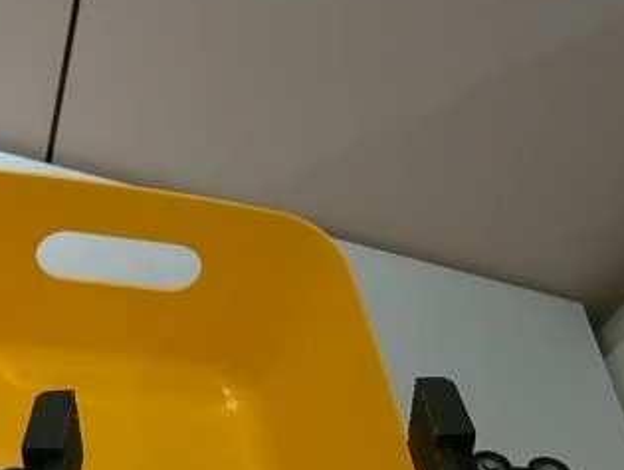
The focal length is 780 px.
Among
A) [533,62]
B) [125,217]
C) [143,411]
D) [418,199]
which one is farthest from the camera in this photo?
[418,199]

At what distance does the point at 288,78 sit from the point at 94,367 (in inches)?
8.05

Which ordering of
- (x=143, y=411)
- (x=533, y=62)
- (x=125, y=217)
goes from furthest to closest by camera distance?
(x=533, y=62), (x=143, y=411), (x=125, y=217)

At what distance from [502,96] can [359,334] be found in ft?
0.693

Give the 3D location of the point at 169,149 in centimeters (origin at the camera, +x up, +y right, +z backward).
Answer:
(5.5, -9.3, -50.8)

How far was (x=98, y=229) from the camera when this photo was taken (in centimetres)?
35.1

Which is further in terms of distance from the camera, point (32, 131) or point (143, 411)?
point (32, 131)

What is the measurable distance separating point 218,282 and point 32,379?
10.8 centimetres

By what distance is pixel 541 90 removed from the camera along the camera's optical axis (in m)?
0.485

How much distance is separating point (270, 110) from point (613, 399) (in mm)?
334

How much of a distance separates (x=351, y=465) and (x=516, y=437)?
220mm

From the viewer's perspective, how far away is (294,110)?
1.604ft

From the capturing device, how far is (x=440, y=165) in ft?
1.723

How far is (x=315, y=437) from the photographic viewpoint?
0.366m

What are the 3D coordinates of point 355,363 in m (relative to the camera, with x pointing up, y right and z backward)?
(-0.057, 0.019, -0.343)

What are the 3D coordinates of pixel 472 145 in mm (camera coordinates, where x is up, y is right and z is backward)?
(55, 100, -514)

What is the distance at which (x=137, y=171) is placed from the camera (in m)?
0.519

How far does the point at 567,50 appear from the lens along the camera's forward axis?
1.537 ft

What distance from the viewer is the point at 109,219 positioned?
34.9 cm

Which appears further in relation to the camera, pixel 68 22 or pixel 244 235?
pixel 68 22

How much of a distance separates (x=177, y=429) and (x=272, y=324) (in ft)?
0.247

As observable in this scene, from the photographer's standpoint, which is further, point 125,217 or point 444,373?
point 444,373

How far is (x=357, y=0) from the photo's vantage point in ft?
1.447
